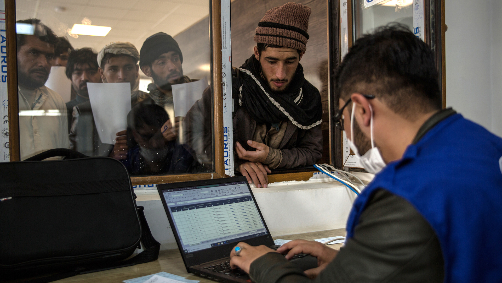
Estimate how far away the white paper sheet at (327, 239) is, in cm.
125.8
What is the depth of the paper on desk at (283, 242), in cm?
124.6
